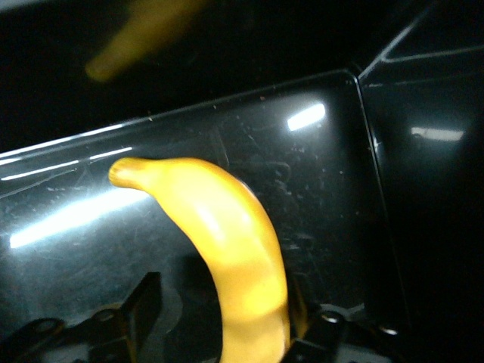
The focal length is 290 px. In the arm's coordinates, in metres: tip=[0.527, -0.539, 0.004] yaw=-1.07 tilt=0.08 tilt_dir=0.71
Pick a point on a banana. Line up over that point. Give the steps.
Banana: pixel (234, 250)
Spot straight below the gripper: (226, 295)
Offset right in the image ~ 0.007 m
Offset up in the image ~ 0.033 m
Image right, in the arm's axes = (cos(yaw), sin(yaw)) = (cos(-1.07), sin(-1.07)) = (0.480, -0.877)
Image up, in the arm's axes = (-sin(yaw), cos(yaw)) = (0.877, 0.480)
Move = offset right * image right + offset up * image up = 0.007 * (0.480, -0.877) + 0.033 * (0.877, 0.480) = (0.032, 0.010) m
New position = tip + move = (0.527, -0.539) + (0.032, 0.010) = (0.559, -0.529) m
Length of the move = sqrt(0.032**2 + 0.010**2) = 0.034 m
Already lined up (within 0.02 m)? 0.034 >= 0.02, so no
